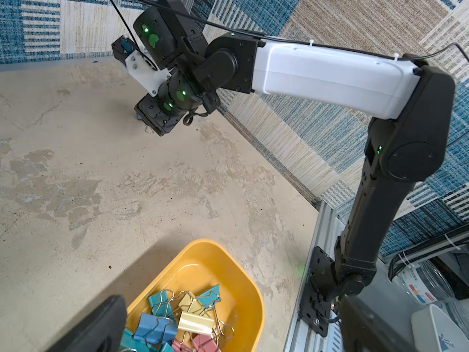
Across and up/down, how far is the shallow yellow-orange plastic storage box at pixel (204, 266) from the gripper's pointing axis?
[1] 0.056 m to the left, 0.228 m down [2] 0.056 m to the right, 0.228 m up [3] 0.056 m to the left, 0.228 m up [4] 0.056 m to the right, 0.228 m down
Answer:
1
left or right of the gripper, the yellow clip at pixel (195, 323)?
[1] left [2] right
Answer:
1
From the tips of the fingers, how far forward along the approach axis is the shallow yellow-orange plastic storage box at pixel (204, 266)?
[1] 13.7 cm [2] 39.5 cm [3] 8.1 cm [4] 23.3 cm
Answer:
4
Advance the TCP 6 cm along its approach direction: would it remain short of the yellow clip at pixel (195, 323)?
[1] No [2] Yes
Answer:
2
